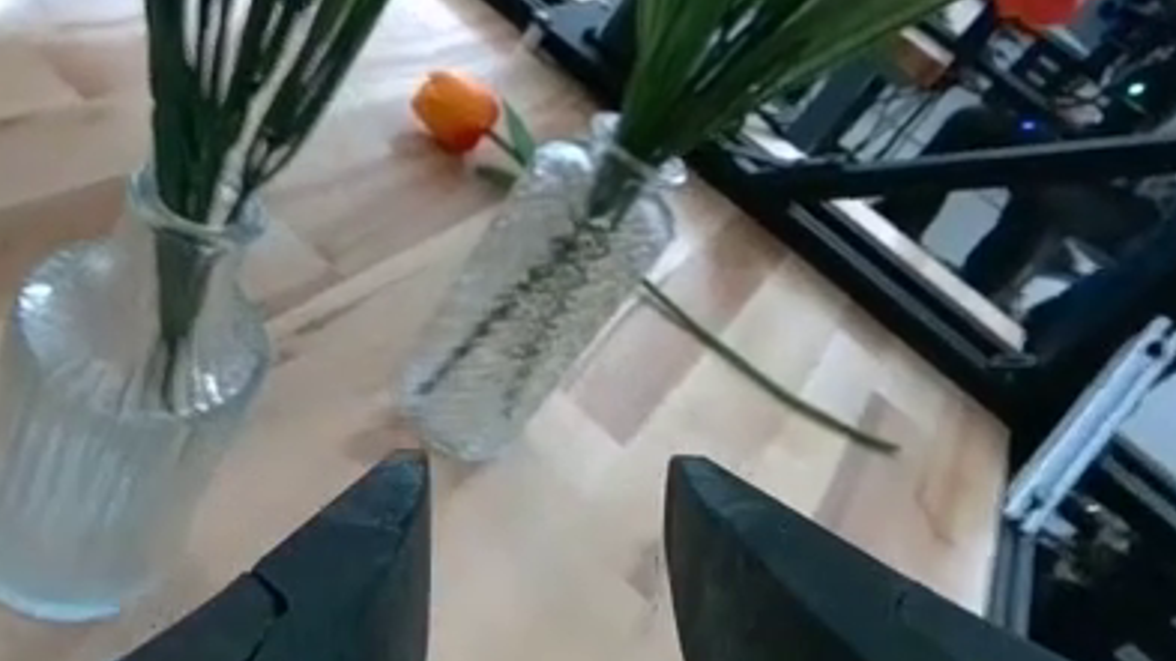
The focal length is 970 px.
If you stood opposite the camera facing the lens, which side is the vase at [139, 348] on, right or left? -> right
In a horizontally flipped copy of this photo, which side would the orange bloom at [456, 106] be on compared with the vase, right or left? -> left
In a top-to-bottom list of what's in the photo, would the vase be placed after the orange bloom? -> yes
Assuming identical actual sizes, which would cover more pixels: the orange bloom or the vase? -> the vase
